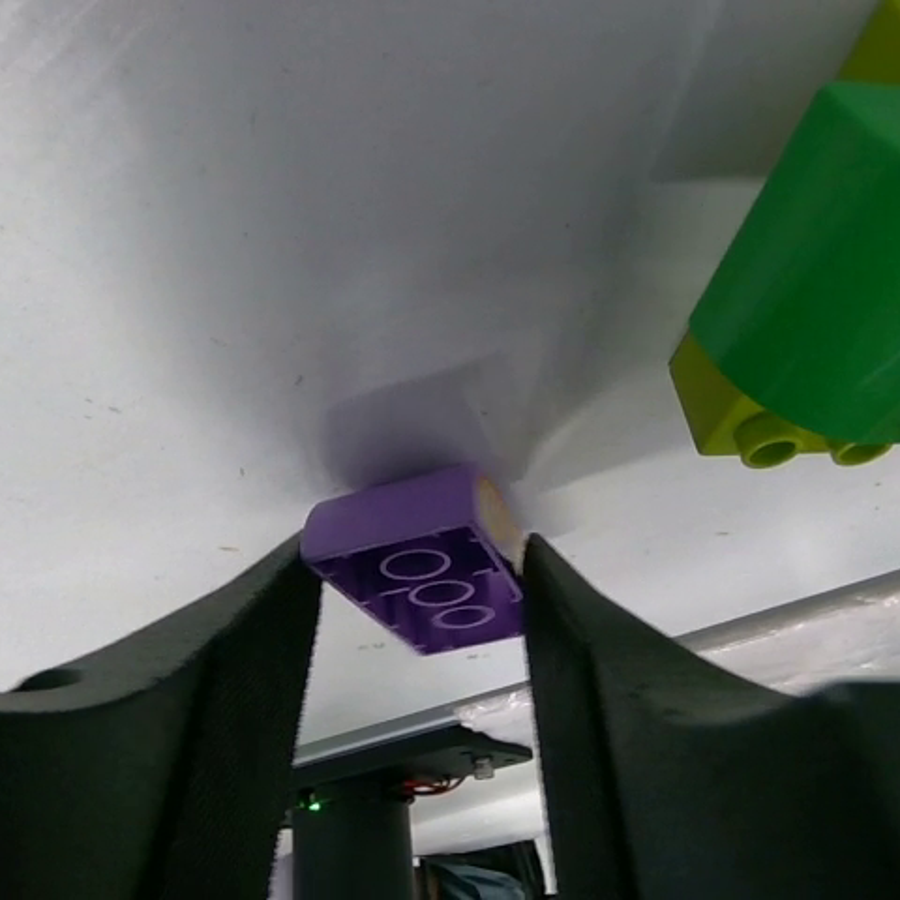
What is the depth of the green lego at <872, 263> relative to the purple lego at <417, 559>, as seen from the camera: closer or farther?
Closer

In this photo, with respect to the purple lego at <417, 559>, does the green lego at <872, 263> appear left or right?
Right

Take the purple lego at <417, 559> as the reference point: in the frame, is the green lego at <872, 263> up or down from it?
Up

